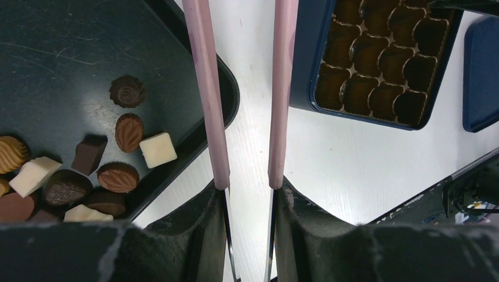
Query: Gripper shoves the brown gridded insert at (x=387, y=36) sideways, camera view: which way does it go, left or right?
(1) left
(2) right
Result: (2)
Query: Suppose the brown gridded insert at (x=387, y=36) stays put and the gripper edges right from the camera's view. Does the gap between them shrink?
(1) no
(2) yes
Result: (2)
